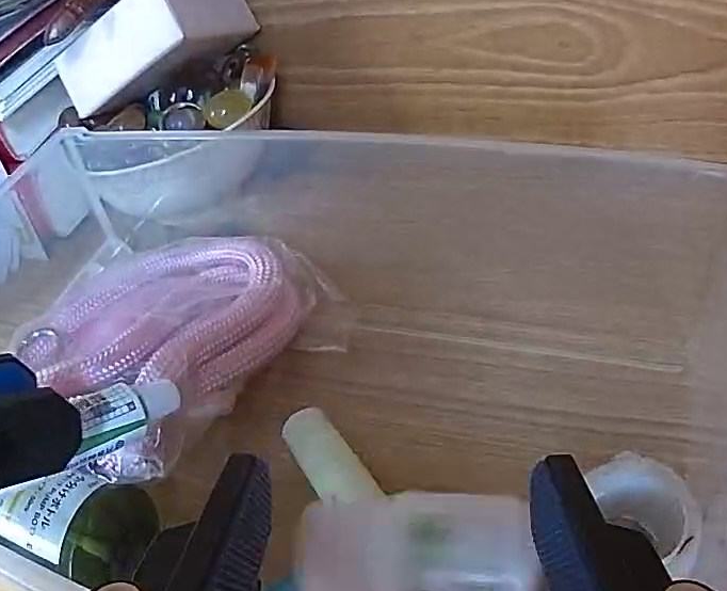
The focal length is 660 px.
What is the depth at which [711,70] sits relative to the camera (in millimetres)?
261

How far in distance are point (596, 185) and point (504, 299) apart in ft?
0.207

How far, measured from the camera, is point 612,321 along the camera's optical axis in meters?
0.224

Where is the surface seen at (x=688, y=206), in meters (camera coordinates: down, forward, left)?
(-0.027, 0.178, -0.096)

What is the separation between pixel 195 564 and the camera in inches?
3.37

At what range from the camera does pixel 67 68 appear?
27.5 cm

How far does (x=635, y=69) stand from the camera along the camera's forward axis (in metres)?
0.275

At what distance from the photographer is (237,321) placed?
0.214 m

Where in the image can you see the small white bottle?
(419, 554)

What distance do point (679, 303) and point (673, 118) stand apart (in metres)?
0.125

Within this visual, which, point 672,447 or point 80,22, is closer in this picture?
point 672,447

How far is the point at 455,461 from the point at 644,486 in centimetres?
6.4

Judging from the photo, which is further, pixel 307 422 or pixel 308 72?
pixel 308 72

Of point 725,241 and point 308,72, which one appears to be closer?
point 725,241

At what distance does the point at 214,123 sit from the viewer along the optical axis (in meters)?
0.277

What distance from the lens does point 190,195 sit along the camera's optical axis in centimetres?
25.5

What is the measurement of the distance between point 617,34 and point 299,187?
164mm

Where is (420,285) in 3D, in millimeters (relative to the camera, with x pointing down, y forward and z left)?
(-4, 245, -21)
